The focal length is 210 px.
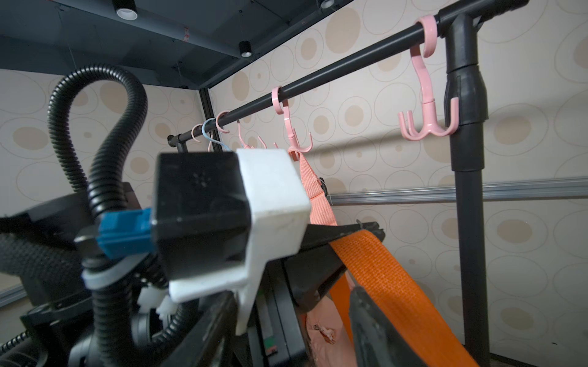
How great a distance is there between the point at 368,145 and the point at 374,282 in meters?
0.550

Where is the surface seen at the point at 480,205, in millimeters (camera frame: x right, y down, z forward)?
(187, 22, 205)

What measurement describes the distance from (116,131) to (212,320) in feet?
0.258

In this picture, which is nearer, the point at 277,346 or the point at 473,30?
the point at 277,346

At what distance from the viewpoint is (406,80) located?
0.524 m

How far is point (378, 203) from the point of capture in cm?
64.2

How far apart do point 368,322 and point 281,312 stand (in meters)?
0.046

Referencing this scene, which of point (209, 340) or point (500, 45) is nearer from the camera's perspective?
point (209, 340)

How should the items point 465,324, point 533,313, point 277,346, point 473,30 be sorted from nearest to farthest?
point 277,346
point 473,30
point 465,324
point 533,313

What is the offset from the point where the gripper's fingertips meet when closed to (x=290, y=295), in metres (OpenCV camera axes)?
(-0.002, 0.004, 0.011)

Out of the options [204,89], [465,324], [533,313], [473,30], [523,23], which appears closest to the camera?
[473,30]

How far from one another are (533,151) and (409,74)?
0.994 feet

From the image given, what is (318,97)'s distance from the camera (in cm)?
65.9

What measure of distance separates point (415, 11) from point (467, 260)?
533 mm

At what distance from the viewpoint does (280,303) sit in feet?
0.339

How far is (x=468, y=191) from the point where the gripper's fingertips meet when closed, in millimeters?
209

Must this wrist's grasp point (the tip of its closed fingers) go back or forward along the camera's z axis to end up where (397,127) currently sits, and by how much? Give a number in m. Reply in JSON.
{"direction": "forward", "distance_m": 0.465}

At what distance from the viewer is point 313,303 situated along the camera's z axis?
0.396ft

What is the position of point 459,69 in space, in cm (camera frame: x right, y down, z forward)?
(14.6, -9.2, 17.9)

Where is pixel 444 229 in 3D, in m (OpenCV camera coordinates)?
(0.415, 0.121, 0.563)

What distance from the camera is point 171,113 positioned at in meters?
0.845

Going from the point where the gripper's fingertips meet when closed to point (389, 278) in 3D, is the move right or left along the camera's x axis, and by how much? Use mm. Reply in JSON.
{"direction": "right", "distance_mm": 54}

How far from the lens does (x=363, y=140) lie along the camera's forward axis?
2.019 ft

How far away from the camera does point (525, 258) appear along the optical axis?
1.585 feet

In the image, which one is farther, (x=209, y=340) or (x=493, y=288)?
(x=493, y=288)

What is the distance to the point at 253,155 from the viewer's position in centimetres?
6.5

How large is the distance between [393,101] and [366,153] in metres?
0.148
